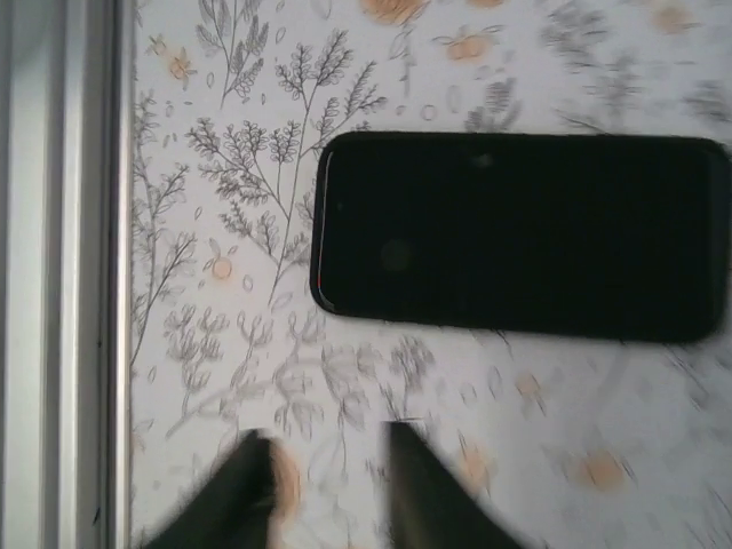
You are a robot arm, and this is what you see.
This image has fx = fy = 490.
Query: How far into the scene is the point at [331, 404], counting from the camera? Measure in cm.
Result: 20.6 cm.
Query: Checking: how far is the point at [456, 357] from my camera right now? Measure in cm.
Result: 20.2 cm.
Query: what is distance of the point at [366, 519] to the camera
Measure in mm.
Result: 203 mm.
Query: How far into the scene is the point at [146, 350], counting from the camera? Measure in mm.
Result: 216 mm.
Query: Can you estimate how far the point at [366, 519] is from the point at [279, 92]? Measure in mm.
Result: 187 mm.
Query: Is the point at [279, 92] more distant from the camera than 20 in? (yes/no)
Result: No.
